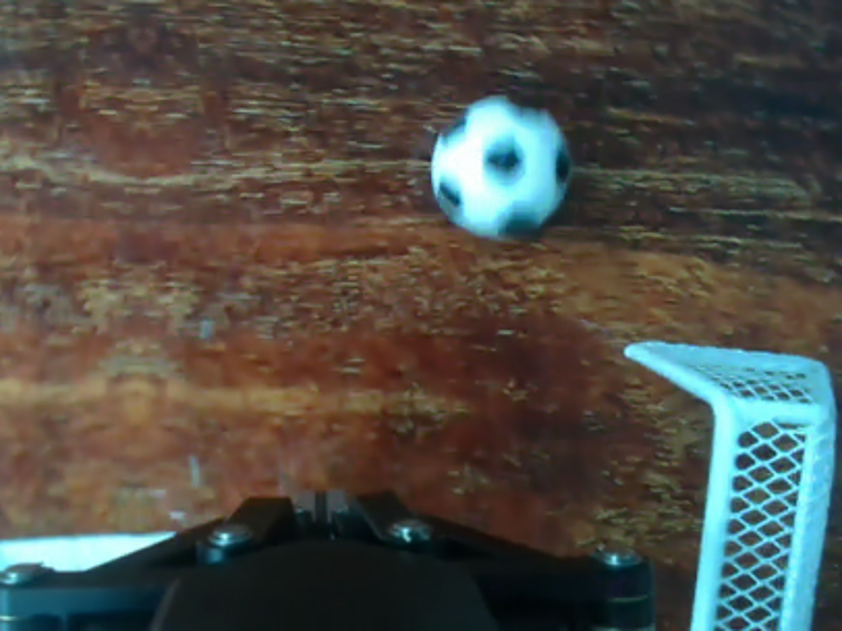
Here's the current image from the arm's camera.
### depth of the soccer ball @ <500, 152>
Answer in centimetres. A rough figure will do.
24 centimetres

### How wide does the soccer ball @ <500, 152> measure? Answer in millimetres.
36 millimetres

